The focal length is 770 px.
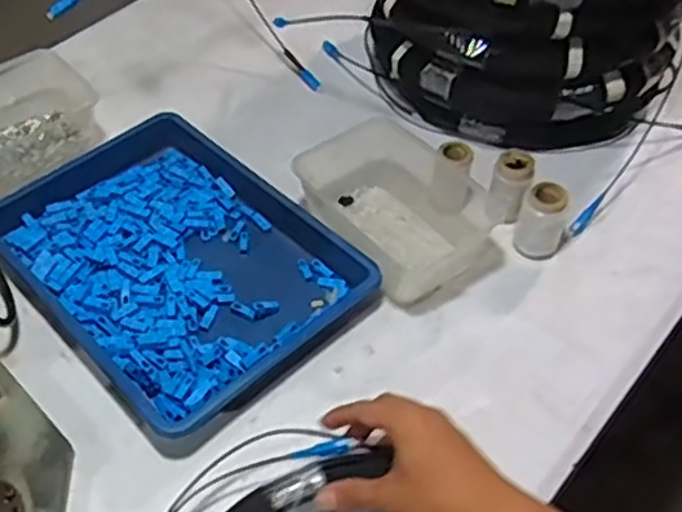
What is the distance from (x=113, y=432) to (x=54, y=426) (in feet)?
0.153

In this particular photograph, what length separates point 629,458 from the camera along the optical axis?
1.364 meters

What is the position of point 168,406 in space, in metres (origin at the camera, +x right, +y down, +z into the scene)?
(-0.135, 0.118, 0.587)

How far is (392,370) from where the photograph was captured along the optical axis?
25.38 inches

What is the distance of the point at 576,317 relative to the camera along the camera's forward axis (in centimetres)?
69.0

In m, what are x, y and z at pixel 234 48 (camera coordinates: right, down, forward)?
(-0.131, -0.250, 0.929)

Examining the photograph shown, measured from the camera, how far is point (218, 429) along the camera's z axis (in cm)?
61.0

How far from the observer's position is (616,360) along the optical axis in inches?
25.98

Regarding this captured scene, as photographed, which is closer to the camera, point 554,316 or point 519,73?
point 554,316

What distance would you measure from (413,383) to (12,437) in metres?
0.322

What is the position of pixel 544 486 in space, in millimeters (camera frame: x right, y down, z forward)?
(149, 172, 590)

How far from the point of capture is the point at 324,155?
0.768 meters

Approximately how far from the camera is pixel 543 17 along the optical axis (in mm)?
716

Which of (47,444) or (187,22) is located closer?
(47,444)

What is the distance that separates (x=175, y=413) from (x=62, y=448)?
0.309ft

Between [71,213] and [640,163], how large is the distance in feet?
1.870

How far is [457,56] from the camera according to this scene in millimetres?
768

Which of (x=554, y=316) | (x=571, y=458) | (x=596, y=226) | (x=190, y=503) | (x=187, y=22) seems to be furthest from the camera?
(x=187, y=22)

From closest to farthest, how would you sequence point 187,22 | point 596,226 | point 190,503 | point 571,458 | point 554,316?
point 190,503, point 571,458, point 554,316, point 596,226, point 187,22

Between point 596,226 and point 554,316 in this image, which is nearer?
point 554,316

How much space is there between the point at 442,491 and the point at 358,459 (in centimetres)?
8.8

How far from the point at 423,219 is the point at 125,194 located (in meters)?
0.294

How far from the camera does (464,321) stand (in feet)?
2.209
